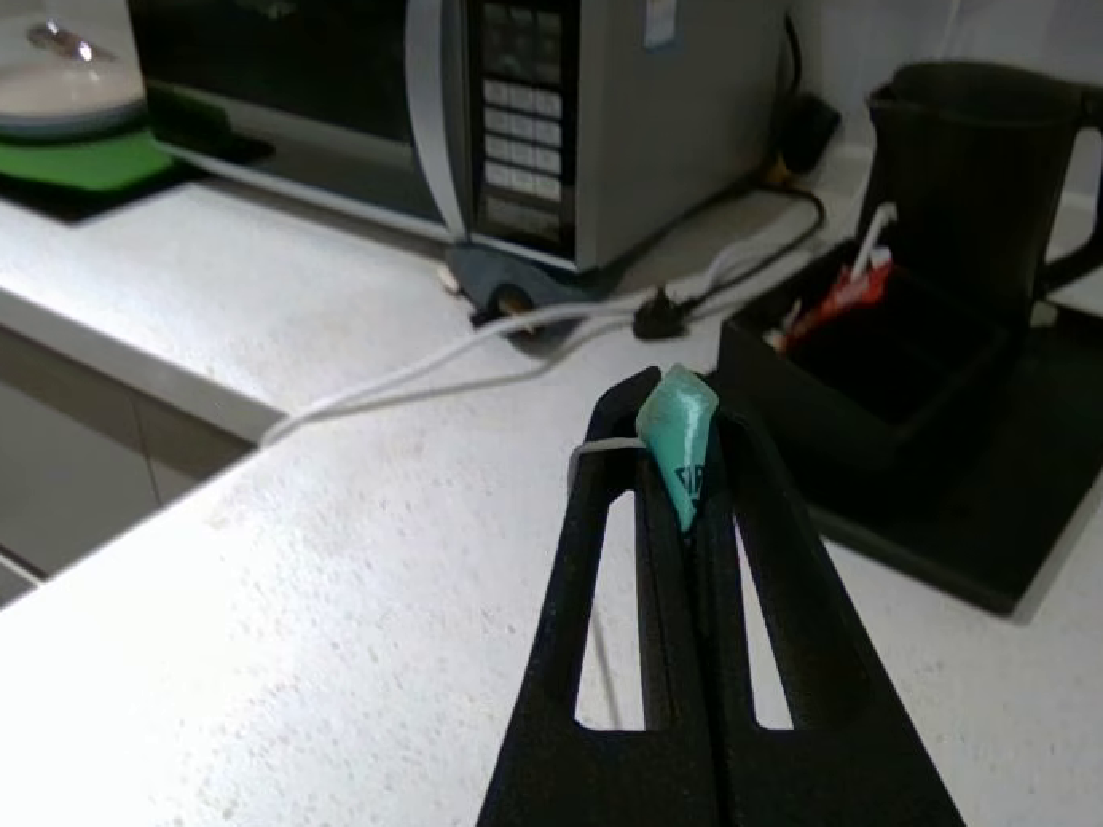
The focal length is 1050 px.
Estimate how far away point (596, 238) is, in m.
0.768
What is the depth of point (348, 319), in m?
0.774
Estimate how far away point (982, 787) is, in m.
0.451
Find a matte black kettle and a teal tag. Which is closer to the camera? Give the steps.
Matte black kettle: pixel (982, 120), depth ≈ 62.8 cm
Teal tag: pixel (678, 411), depth ≈ 10.6 cm
Compare the depths: 10.6 < 62.8
Closer to the camera: teal tag
